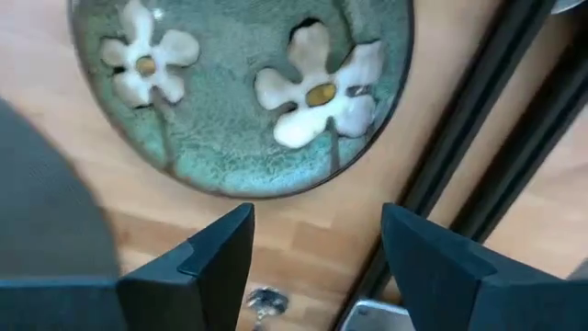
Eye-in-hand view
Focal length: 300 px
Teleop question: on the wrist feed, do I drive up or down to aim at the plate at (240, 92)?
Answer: up
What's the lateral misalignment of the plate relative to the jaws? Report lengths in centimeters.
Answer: 5.0 cm to the left
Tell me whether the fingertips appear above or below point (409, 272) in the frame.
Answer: above
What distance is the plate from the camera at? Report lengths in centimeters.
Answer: 21.8 cm
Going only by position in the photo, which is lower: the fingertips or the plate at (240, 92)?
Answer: the fingertips
